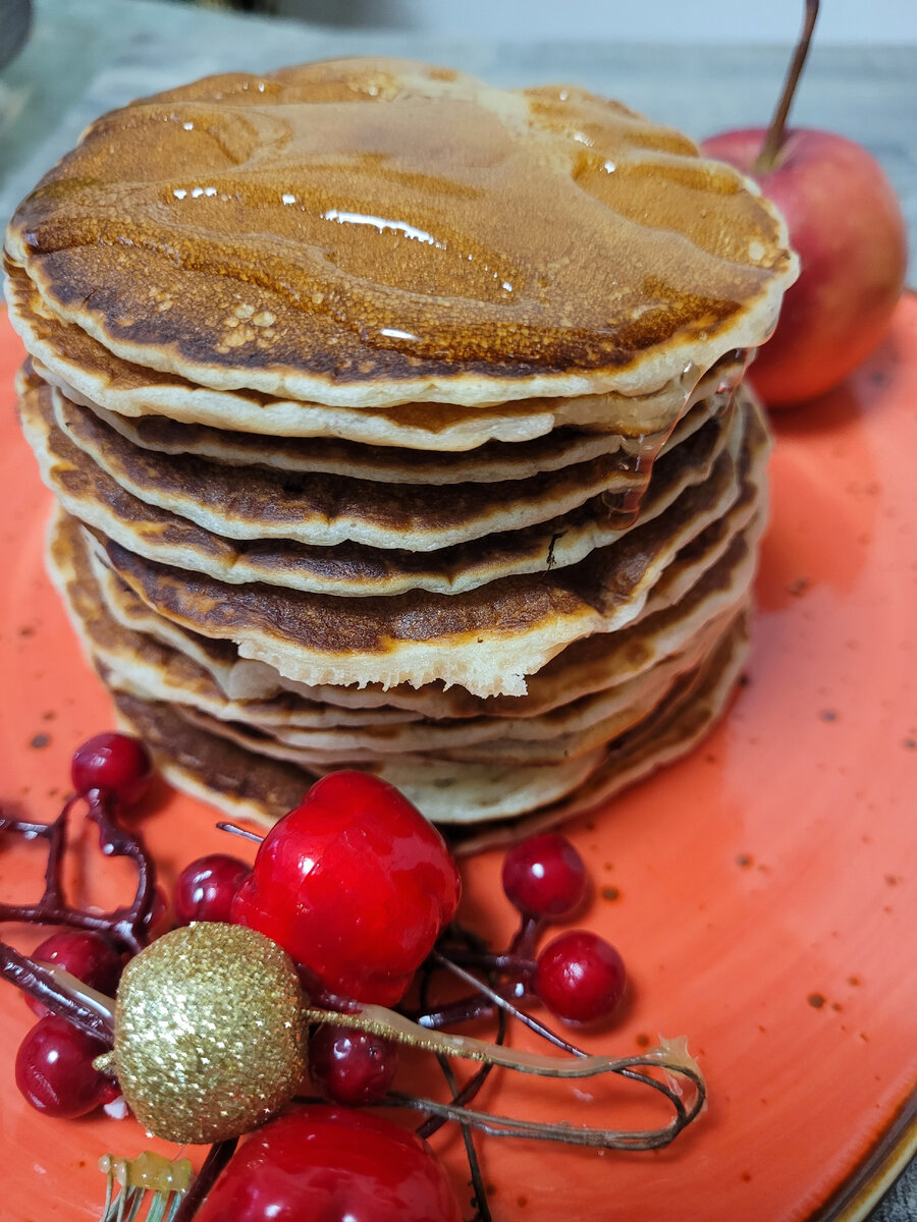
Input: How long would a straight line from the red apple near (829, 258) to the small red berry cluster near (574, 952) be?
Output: The distance is about 14.4 cm.
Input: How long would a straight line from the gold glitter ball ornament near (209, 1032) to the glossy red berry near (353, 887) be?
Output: The distance is about 2.3 cm.
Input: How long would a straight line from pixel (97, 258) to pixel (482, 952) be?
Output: The distance is about 10.1 cm.
